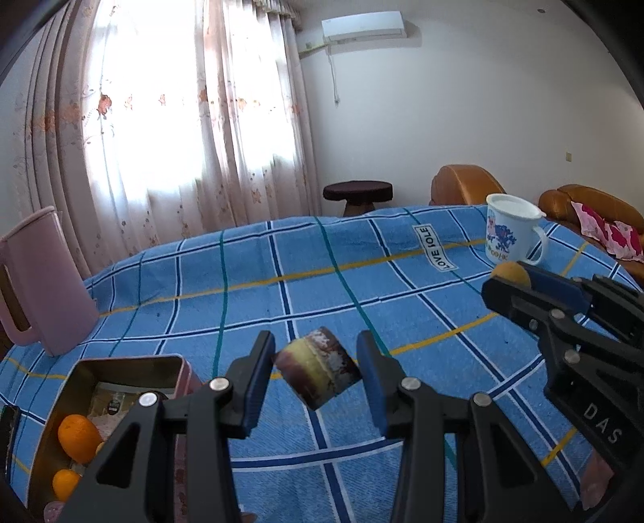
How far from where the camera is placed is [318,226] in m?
0.358

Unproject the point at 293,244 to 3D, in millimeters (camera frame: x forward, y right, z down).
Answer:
(349, -30, -44)

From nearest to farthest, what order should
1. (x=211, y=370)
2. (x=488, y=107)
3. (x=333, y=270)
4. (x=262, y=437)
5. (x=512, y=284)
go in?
(x=512, y=284), (x=262, y=437), (x=211, y=370), (x=333, y=270), (x=488, y=107)

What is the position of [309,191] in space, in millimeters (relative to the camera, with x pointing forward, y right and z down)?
(2241, -52, -795)

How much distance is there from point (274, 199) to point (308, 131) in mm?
848

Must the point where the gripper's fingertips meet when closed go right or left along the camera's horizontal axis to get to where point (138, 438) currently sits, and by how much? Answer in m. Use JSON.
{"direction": "left", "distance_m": 0.054}

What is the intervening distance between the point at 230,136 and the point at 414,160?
5.510ft

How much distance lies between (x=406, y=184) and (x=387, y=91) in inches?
38.33

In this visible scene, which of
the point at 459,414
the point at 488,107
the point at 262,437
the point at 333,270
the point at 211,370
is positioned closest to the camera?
the point at 459,414

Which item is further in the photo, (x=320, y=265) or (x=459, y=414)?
(x=320, y=265)

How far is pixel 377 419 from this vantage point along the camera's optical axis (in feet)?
0.244

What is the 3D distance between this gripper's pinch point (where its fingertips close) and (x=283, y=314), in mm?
146

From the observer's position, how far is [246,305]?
0.966 ft

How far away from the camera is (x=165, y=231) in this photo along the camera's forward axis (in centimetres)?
102.8

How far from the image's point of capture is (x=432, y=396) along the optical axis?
0.068m

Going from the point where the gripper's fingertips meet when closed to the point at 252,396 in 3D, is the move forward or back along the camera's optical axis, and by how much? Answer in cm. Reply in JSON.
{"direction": "back", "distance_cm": 5.4}

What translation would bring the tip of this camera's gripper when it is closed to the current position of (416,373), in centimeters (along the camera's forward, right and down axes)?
(4.8, 8.4, 4.6)

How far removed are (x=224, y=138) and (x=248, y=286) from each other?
1297mm

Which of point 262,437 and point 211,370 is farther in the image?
point 211,370

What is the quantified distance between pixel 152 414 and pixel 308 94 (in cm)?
273.6

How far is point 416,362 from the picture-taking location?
0.620 feet

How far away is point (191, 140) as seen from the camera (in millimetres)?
1029

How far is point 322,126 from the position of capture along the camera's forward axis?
7.141 ft

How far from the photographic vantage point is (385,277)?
311 millimetres

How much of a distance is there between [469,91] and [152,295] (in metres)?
2.696

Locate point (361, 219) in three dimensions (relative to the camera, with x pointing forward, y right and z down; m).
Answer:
(0.365, 0.072, -0.086)

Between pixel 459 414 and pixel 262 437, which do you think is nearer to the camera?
pixel 459 414
